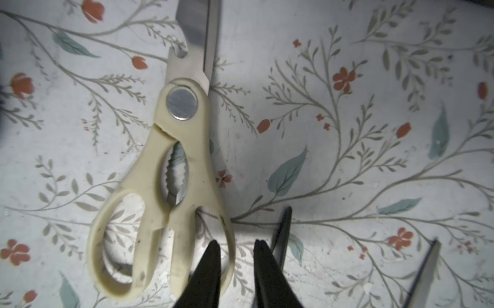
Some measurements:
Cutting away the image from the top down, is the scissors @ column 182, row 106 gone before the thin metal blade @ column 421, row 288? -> yes
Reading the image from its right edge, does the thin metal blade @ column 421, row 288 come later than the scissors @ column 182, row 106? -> no
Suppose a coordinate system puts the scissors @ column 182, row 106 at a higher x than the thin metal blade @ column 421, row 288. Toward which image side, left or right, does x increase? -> left
